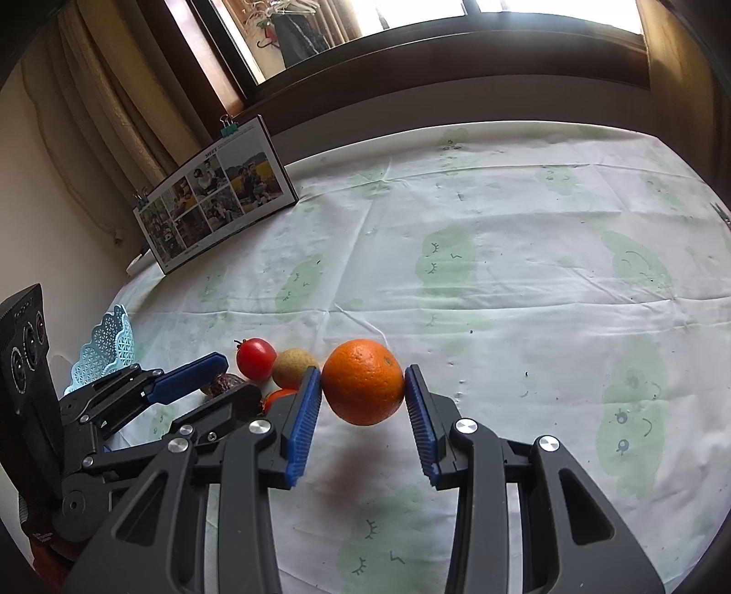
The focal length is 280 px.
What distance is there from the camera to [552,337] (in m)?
0.128

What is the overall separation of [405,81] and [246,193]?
454 mm

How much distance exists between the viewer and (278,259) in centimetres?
27.9

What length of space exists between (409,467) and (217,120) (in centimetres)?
95.2

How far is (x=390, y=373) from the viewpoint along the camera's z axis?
0.113 metres

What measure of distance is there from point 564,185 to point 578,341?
0.561ft

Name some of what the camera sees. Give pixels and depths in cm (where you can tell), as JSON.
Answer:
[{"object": "orange", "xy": [363, 382], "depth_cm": 10.9}, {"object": "dark fruit", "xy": [224, 383]}]

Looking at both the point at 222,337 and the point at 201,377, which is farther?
the point at 222,337

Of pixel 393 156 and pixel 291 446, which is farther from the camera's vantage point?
pixel 393 156

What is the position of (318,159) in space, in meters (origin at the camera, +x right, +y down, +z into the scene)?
(-0.070, -0.223, 0.397)

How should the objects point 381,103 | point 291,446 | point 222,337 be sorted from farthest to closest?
1. point 381,103
2. point 222,337
3. point 291,446

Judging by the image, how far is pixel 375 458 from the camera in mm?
125

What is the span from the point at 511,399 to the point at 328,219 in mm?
249

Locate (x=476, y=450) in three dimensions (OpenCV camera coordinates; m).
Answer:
(0.031, 0.041, 0.065)

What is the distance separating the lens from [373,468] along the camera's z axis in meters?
0.122

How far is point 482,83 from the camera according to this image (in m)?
0.431

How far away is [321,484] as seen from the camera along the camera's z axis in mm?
124

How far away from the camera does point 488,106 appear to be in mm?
465
